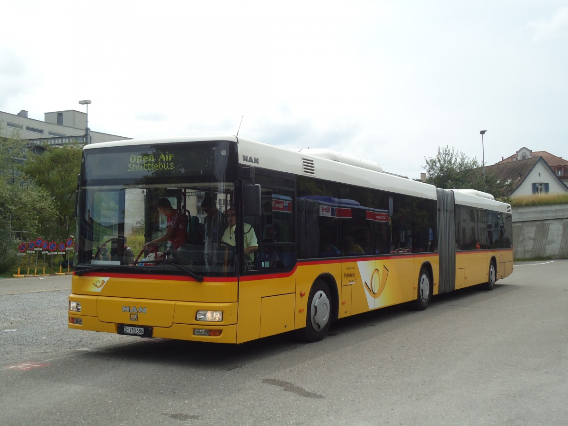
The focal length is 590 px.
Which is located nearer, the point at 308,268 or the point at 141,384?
the point at 141,384

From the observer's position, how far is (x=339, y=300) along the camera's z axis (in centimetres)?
977

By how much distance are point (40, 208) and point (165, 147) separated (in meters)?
22.9

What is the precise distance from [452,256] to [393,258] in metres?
4.05

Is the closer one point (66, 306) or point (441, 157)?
point (66, 306)

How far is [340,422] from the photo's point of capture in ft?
16.8

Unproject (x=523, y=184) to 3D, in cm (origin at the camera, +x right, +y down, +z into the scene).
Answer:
(2879, -338, 7125)

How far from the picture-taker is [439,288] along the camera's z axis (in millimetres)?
14539

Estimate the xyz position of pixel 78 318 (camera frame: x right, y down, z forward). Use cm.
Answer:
(-271, 140, 783)

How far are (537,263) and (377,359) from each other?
3446 cm

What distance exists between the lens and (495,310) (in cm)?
1342

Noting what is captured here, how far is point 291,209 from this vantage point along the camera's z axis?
28.0ft

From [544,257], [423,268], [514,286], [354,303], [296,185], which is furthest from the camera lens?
[544,257]

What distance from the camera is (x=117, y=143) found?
8062mm

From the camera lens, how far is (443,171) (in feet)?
173

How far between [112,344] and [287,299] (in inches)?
113

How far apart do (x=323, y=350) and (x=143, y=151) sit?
3772 millimetres

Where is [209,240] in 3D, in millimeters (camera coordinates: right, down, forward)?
(-900, 337, 7211)

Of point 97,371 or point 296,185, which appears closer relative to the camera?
point 97,371

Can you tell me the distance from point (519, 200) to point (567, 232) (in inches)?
192

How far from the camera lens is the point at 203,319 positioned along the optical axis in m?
7.10

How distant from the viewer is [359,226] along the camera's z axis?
10.5m

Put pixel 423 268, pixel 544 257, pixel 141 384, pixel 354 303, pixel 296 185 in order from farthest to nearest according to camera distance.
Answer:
pixel 544 257, pixel 423 268, pixel 354 303, pixel 296 185, pixel 141 384
